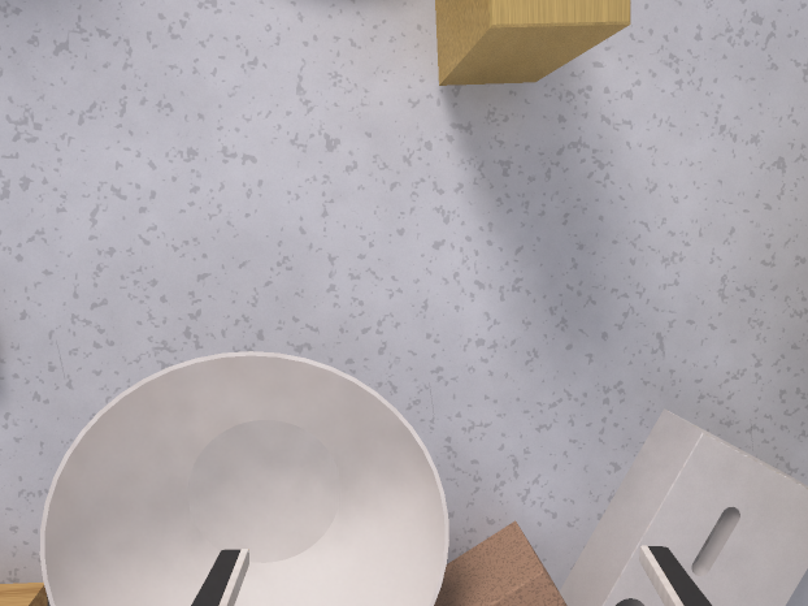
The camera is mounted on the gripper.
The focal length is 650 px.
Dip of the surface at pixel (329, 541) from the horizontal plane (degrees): 40 degrees
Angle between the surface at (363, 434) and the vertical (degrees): 44 degrees
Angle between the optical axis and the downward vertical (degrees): 10 degrees
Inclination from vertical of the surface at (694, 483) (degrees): 90 degrees
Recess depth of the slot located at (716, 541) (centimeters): 1 cm
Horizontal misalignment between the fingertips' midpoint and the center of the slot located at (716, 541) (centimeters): 17 cm
